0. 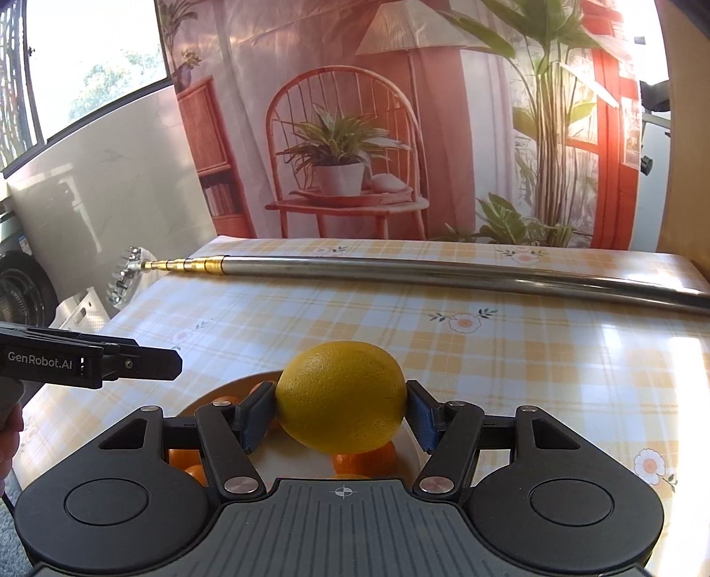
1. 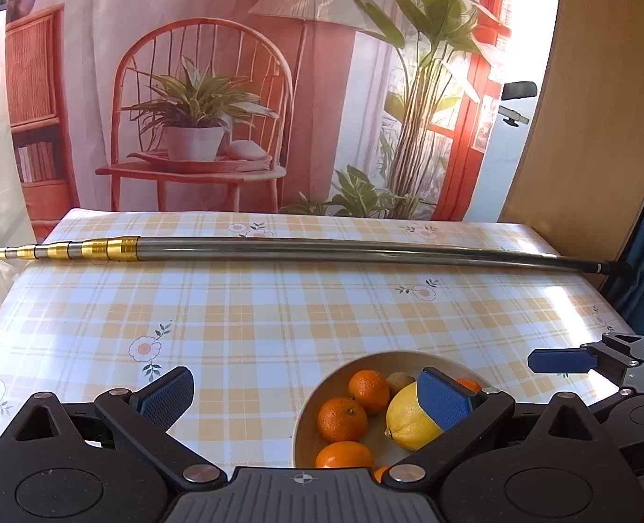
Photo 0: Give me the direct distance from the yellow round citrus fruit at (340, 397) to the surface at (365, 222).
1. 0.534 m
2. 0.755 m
2
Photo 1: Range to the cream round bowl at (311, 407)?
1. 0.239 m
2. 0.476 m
1
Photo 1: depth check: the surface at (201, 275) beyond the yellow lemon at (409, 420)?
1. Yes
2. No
1
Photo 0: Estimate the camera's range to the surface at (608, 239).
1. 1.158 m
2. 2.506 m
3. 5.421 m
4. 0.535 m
4
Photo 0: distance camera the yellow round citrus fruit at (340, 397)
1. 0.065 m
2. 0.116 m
2
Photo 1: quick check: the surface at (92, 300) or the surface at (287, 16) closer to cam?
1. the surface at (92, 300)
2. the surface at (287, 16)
1
